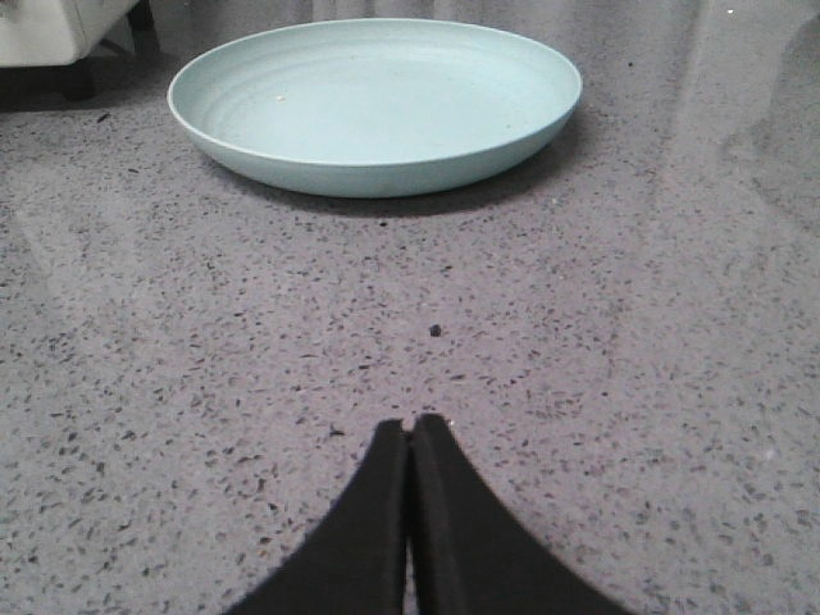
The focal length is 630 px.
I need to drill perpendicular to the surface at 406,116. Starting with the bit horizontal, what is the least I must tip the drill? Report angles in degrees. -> 89
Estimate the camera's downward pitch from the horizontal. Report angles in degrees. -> 39
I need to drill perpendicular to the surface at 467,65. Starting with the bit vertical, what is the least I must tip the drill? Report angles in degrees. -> 29
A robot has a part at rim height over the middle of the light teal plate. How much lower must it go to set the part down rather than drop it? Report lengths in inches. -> 0.9
